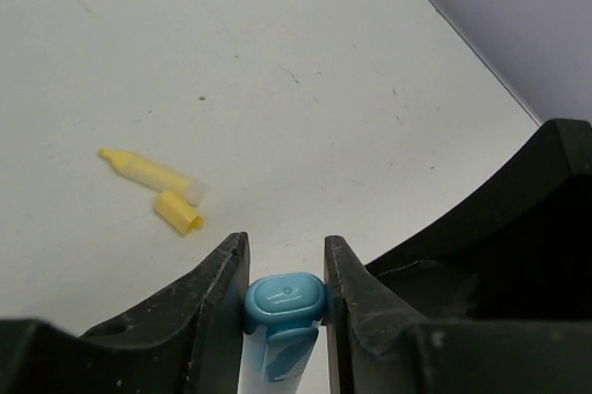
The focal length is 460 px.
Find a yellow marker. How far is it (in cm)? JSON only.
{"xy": [128, 165], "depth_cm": 41.9}
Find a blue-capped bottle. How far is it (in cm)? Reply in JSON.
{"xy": [285, 304], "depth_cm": 11.9}
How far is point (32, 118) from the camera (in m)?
0.43
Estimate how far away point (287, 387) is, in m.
0.15
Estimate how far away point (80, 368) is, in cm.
4.4
